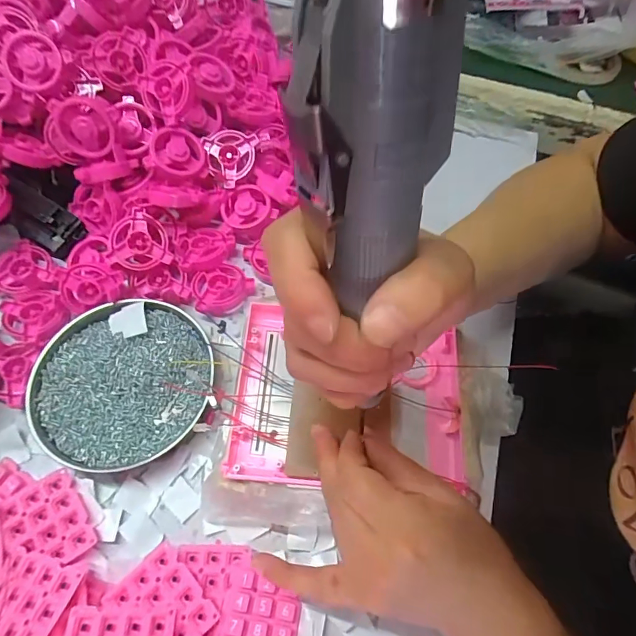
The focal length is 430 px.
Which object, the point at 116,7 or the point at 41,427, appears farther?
the point at 116,7

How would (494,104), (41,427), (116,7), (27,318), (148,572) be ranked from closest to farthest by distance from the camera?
(148,572) < (41,427) < (27,318) < (116,7) < (494,104)

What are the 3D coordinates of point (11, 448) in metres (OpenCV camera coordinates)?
(-0.234, 0.099, 0.330)

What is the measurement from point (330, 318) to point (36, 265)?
357 millimetres

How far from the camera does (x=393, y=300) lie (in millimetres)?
149

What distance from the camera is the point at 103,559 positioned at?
298 mm

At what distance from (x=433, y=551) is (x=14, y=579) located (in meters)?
0.260

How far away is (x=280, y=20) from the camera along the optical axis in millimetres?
499

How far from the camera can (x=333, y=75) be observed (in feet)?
0.343

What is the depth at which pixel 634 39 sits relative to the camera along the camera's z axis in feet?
1.662

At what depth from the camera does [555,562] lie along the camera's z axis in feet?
1.551

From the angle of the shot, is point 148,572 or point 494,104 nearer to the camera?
point 148,572

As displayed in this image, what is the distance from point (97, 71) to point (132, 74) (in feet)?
0.098

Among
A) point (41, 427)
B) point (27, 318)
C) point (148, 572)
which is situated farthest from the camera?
point (27, 318)

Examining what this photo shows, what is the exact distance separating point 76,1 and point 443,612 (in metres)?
0.544

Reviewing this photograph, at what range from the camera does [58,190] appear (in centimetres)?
42.0

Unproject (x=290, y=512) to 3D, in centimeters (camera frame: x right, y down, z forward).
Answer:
(-1.9, 13.1, 29.2)

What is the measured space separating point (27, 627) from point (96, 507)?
0.244 ft

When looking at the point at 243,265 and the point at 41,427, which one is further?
the point at 243,265

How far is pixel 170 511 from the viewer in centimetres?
31.7

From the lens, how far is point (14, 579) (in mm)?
272

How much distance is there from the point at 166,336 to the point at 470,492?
0.257 meters

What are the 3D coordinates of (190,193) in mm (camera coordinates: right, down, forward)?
(-116, -113, 392)
